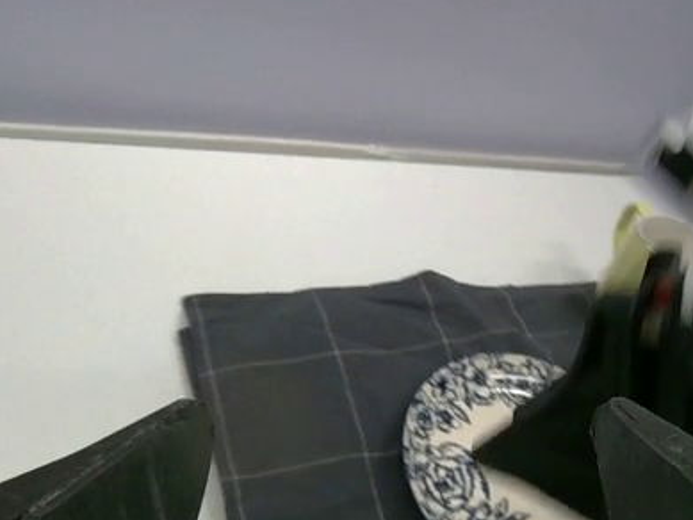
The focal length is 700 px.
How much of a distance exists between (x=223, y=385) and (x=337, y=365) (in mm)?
86

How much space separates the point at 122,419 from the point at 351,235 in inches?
10.87

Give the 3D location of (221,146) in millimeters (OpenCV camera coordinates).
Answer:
(-121, -110, 722)

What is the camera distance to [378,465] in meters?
0.48

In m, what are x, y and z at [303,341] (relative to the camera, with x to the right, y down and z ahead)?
(-0.032, 0.063, 0.542)

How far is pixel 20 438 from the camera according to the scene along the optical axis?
448mm

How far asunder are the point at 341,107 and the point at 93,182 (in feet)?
0.86

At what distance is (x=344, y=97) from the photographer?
75.1 cm

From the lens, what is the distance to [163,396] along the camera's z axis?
1.616ft

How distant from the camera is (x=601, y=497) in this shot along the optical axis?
0.883 feet

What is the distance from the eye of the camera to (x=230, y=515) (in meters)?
0.43

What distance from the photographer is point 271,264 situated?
2.003 ft

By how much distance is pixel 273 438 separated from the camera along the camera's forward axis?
0.47m

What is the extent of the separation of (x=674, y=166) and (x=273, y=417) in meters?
0.33

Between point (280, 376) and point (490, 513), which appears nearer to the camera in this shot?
point (490, 513)

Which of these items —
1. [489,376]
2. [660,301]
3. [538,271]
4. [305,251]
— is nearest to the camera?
[660,301]

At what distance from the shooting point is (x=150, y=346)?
521 mm

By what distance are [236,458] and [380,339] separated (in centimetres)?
15.9

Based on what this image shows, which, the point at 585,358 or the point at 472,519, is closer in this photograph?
the point at 585,358

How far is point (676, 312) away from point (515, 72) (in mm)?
587

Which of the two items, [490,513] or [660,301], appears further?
[490,513]

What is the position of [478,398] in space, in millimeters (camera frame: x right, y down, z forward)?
(106, 111, 546)

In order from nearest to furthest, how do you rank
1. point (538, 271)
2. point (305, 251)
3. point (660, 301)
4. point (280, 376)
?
point (660, 301), point (280, 376), point (305, 251), point (538, 271)
